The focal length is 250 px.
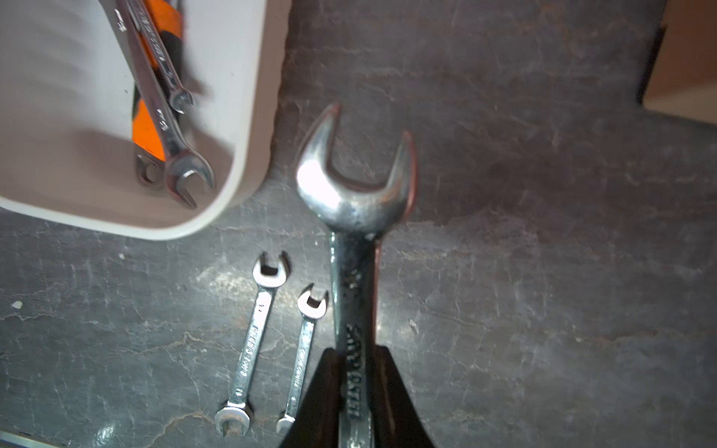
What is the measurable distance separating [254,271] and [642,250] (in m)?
0.289

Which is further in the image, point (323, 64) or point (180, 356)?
point (180, 356)

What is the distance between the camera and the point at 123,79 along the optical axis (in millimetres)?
182

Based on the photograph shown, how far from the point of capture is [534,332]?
0.194m

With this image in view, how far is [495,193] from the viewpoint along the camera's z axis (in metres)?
0.185

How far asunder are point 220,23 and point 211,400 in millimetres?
272

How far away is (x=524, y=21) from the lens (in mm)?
171

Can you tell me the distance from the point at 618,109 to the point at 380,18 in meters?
0.176

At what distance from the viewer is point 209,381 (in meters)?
0.208

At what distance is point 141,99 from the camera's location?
0.168 meters

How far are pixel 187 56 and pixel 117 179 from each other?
9.6 cm

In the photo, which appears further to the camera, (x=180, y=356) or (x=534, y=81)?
(x=180, y=356)

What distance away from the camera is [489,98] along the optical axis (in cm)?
17.8

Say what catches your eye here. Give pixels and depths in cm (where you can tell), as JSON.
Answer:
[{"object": "table", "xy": [543, 271], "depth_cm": 18.9}, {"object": "wrench", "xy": [354, 186]}]

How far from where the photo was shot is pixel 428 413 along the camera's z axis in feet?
0.670

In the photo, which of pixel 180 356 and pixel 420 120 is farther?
pixel 180 356

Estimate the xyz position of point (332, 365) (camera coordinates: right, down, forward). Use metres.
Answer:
(-0.007, 0.044, 0.082)

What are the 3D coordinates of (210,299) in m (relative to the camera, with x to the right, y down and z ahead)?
(-0.114, 0.059, 0.201)
